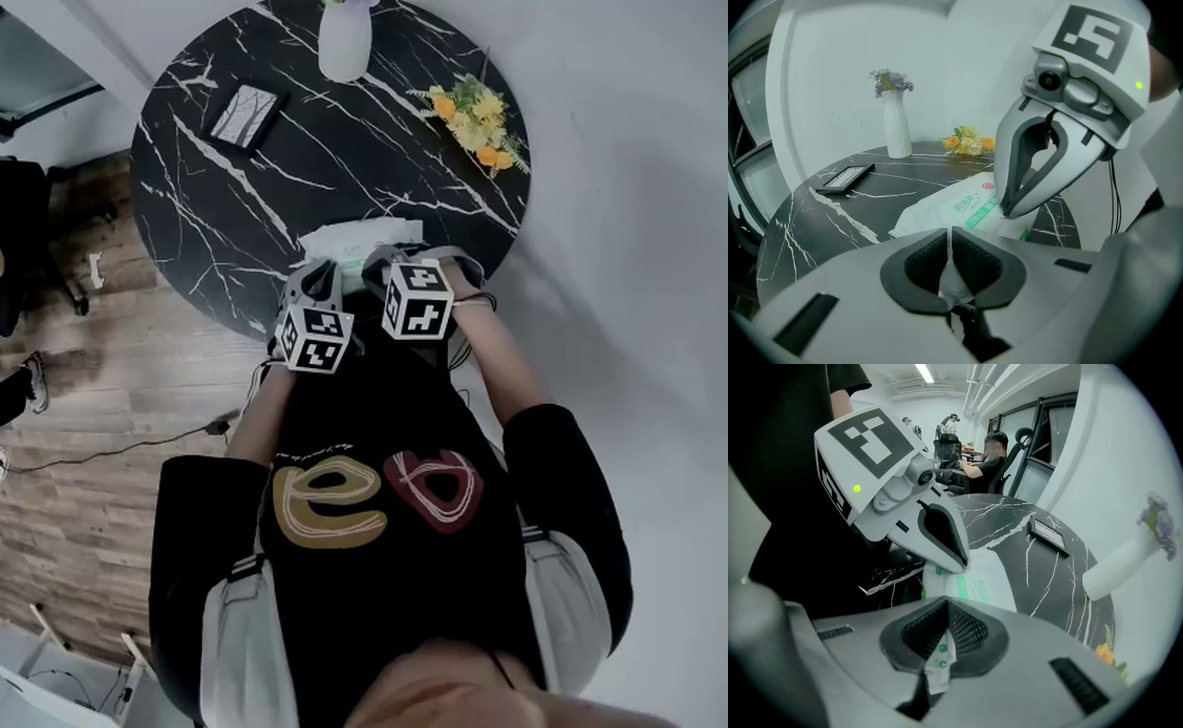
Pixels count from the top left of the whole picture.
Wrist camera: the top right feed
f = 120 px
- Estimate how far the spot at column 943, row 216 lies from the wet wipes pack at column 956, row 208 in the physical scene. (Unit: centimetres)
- Looks like 1.6 centimetres.
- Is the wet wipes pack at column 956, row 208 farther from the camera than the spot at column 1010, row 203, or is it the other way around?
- That would be the wet wipes pack at column 956, row 208.
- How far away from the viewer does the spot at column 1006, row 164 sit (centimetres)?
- Depth: 10.3 centimetres.
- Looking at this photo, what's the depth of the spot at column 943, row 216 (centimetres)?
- Around 11.9 centimetres.
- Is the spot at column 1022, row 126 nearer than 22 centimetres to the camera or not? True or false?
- true
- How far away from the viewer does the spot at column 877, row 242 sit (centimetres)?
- Estimated at 12.9 centimetres.
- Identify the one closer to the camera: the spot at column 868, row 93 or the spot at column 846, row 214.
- That's the spot at column 846, row 214.
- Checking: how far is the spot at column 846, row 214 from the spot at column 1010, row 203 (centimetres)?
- Roughly 25.4 centimetres.
